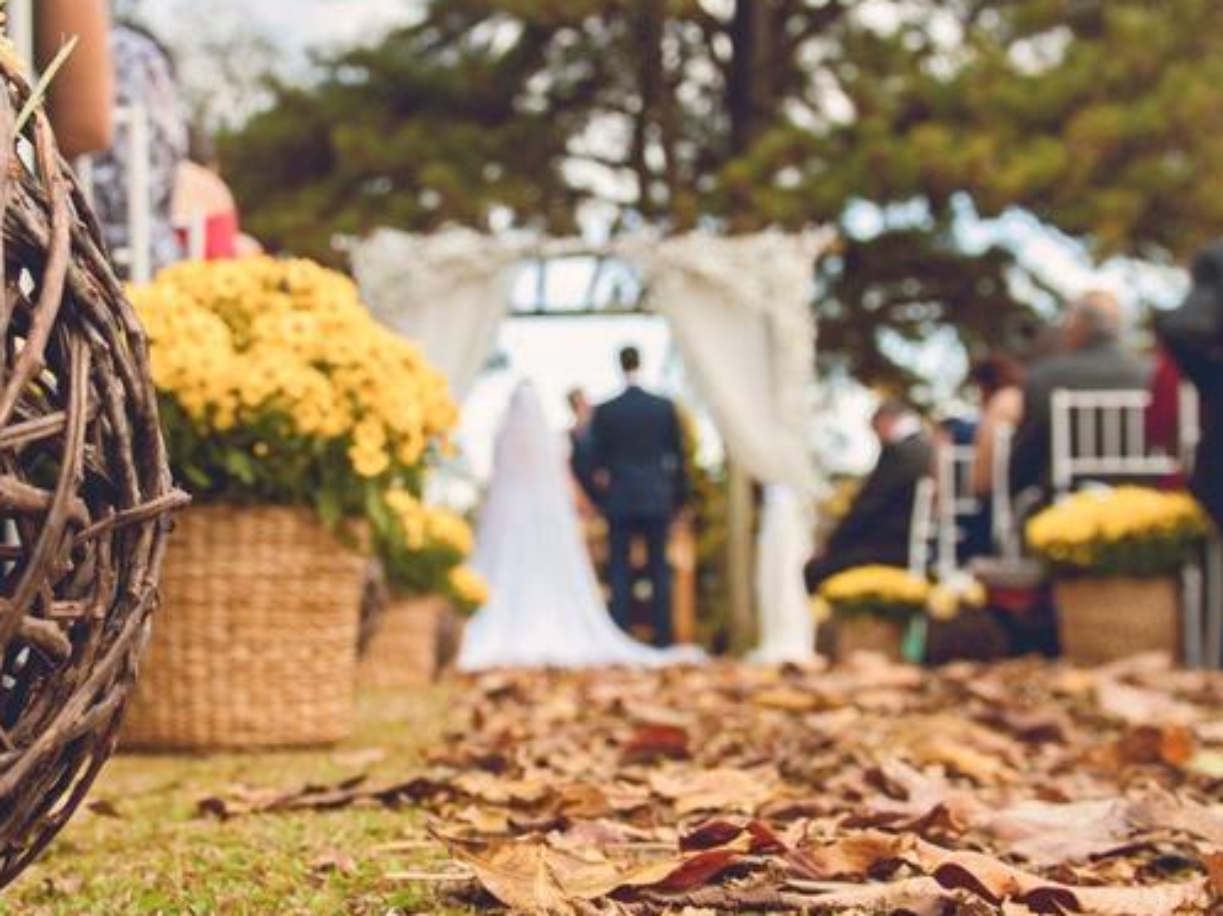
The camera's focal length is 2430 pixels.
The physical width of the yellow chrysanthemum arrangement at pixel 291,390 comes out to 0.33 m.
The yellow chrysanthemum arrangement at pixel 291,390 appears at a camera distance of 2.36 m.
The real width of the wicker basket at pixel 249,634 is roughly 0.26 m.
